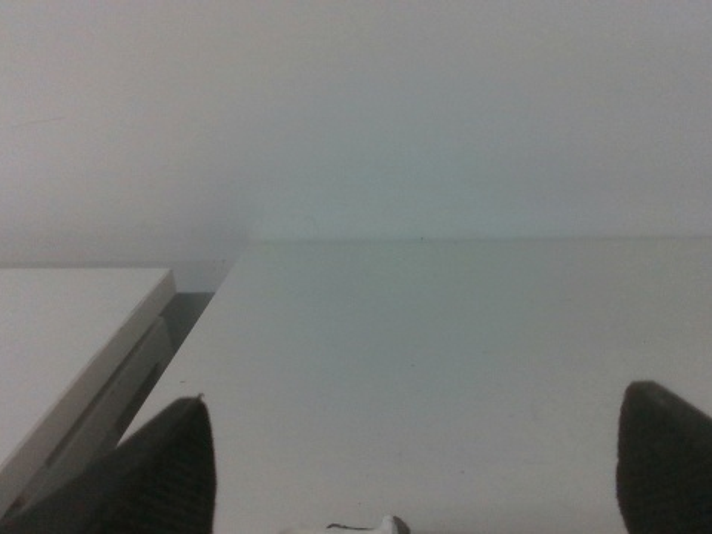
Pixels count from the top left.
Can you see whether the point at x=427, y=40 or the point at x=71, y=175 is farther from the camera?
=> I think the point at x=71, y=175.
Can you see whether the point at x=665, y=469 or the point at x=677, y=82 is farther from the camera?
=> I think the point at x=677, y=82.
Can you see whether the point at x=416, y=387 or the point at x=337, y=214 is farther from the camera?
=> I think the point at x=337, y=214.
Depth of the point at x=255, y=137 from the viewer?
=> The depth is 62.3 cm.
How far would I have to move to get from the point at x=71, y=175 to the point at x=255, y=137 in a straight line?
=> About 18.6 cm, straight-line.
Next, the distance between the point at x=677, y=82 and the point at x=665, y=469.
=> Estimated: 54.3 cm.
Let me check the distance from the point at x=416, y=387 to the point at x=427, y=40.
=> Around 29.8 cm, point to point.
